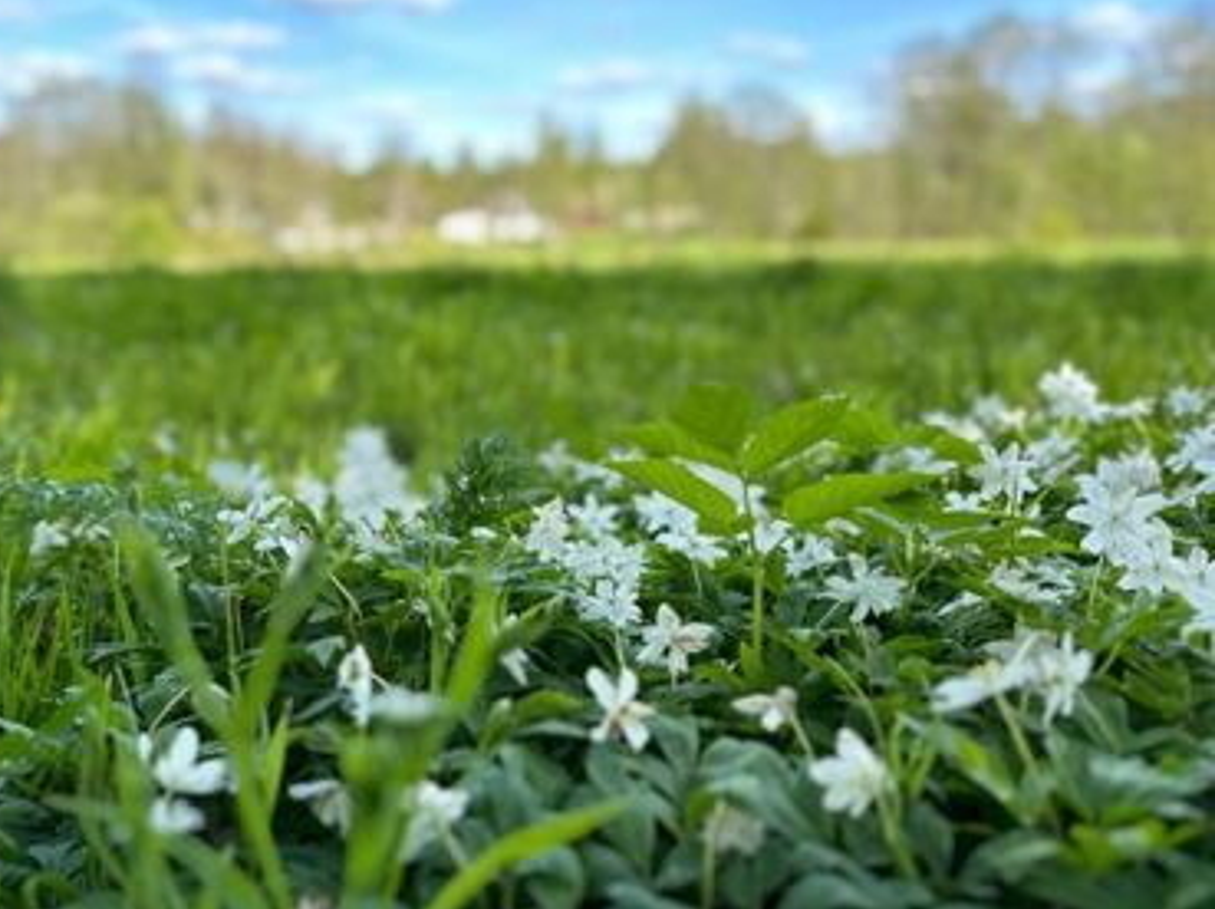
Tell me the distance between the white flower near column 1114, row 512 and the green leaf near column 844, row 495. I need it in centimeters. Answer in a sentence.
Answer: The green leaf near column 844, row 495 lies at a distance from the white flower near column 1114, row 512 of about 8.6 cm.
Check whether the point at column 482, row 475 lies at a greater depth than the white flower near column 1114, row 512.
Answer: yes
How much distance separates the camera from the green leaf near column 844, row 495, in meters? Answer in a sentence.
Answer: From the lens, the green leaf near column 844, row 495 is about 0.689 m away.
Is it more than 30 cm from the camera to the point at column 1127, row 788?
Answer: yes
